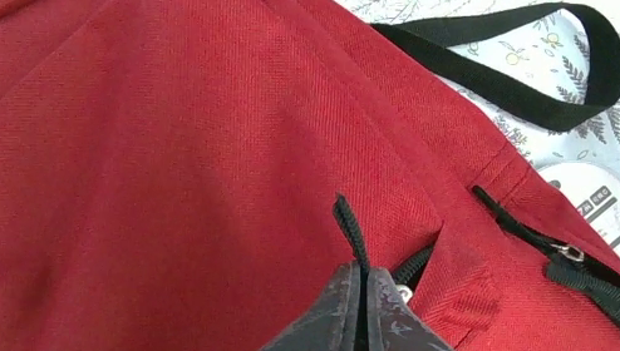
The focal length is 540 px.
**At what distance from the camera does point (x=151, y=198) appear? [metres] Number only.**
0.205

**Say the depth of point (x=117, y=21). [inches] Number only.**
8.8

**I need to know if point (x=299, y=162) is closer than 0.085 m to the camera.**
no

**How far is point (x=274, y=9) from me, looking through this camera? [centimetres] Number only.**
22.3

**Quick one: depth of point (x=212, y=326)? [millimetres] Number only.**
192

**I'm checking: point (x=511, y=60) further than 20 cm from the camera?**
yes

